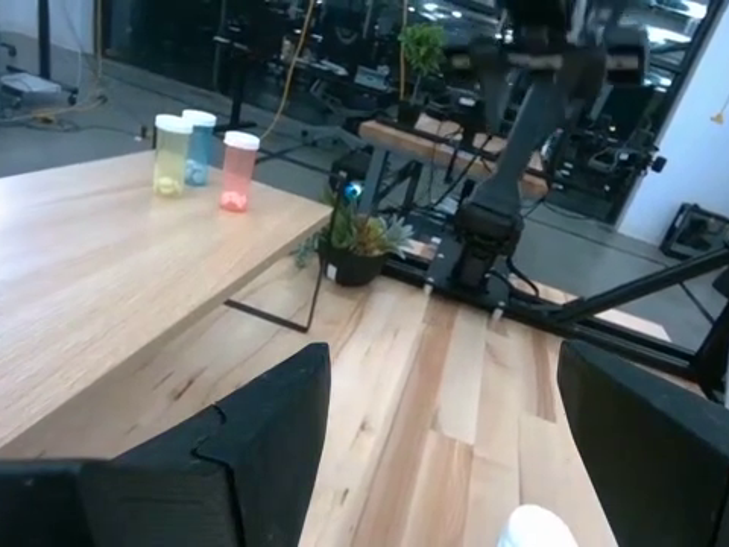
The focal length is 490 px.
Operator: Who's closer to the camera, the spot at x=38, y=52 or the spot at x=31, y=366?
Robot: spot at x=31, y=366
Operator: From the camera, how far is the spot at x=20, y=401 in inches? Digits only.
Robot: 7.7
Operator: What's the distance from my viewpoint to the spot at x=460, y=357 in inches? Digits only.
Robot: 23.0
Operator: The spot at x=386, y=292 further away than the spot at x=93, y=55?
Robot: no
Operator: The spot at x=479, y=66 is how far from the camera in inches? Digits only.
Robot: 18.2
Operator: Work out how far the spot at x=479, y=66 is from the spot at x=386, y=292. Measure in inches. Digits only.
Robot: 12.9
